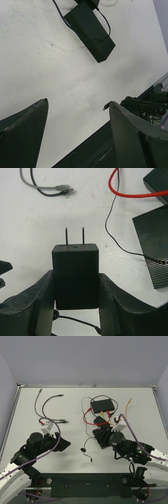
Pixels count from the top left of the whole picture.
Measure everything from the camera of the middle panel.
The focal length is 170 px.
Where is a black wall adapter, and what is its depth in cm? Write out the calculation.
Location: (75, 258)
Endpoints: (53, 270), (98, 267)
Apparent size = sqrt((98 - 53)^2 + (270 - 267)^2) = 45 px
Real size ≈ 3.4 cm
Distance = focal length * real size / apparent size = 170 * 3.4 / 45 = 12.8 cm
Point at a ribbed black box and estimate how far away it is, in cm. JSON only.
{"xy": [164, 251], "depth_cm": 28.7}
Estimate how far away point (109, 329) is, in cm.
8.3
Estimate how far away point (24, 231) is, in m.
0.521
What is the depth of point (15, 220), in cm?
55.5
